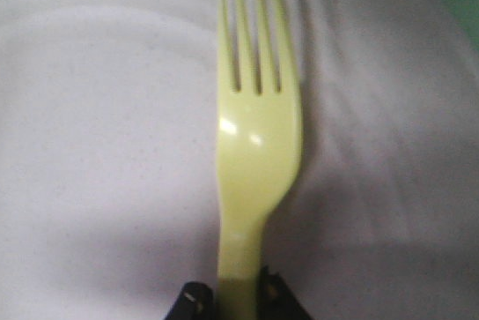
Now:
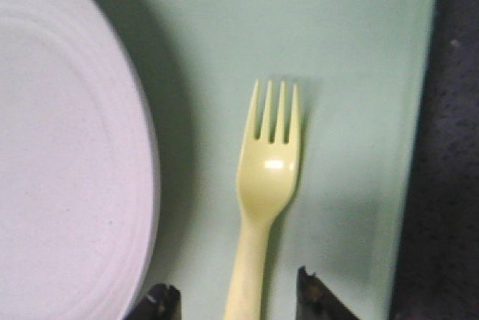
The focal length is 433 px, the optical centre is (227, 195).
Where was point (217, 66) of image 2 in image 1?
out of view
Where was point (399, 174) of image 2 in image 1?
out of view
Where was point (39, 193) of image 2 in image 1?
hidden
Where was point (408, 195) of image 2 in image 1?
out of view
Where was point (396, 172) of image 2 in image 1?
out of view
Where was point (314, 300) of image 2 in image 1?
on the gripper
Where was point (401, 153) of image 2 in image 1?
out of view
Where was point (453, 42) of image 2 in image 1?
out of view
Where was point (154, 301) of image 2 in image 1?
on the gripper
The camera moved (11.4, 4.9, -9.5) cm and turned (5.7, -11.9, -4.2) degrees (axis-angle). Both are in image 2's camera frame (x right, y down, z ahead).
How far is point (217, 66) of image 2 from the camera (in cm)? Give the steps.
Same point in image 1: out of view, so can't triangulate
Depth by eye ~ 18.4 cm
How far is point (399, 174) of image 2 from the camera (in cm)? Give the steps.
Same point in image 1: out of view, so can't triangulate
Depth by eye ~ 16.0 cm
